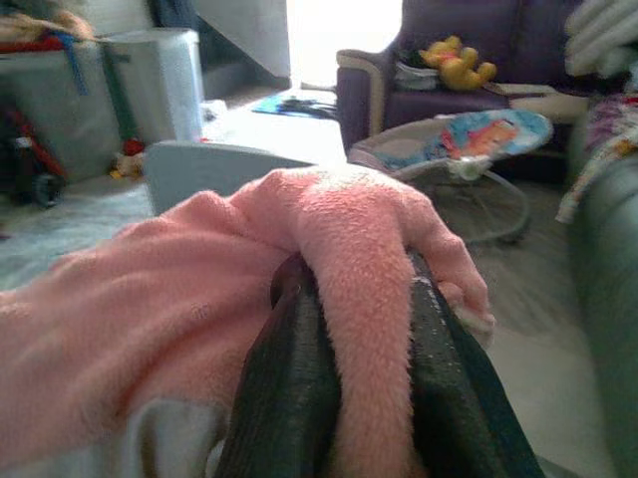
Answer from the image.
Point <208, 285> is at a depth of 10.5 centimetres.
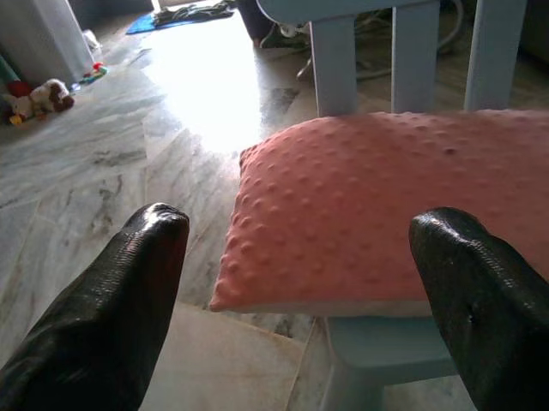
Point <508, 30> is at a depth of 38.2 centimetres.
